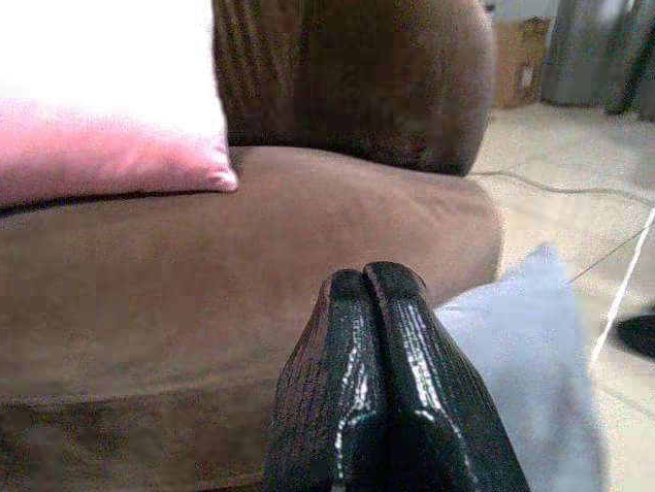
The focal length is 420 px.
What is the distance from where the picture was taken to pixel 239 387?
30.8 cm

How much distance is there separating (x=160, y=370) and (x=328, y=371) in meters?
0.271

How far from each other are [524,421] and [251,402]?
0.195 m

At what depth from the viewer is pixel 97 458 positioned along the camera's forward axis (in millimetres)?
323

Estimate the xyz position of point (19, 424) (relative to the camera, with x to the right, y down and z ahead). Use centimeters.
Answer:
(-21.9, 12.7, 29.9)

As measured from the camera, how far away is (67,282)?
1.056ft

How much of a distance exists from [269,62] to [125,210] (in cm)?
41.0

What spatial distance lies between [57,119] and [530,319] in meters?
0.447

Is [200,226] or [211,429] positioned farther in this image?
[200,226]

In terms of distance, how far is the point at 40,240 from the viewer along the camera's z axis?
360 millimetres

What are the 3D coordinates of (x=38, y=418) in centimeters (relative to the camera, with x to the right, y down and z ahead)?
(-20.4, 12.2, 29.8)

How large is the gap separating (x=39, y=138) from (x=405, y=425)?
1.472 ft

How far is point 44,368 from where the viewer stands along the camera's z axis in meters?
0.281

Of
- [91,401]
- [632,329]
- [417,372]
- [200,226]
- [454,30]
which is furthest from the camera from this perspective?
[632,329]

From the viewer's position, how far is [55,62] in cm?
39.6

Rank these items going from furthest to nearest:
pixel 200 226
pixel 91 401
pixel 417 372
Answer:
1. pixel 200 226
2. pixel 91 401
3. pixel 417 372

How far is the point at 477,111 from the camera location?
55.8cm

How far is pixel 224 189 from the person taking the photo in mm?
449

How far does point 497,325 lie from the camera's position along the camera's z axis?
306 mm

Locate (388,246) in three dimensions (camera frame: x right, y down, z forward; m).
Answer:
(0.055, 0.000, 0.385)

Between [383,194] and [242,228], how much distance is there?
16.5cm

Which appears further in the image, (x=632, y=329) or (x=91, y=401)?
(x=632, y=329)

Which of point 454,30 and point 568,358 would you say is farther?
point 454,30
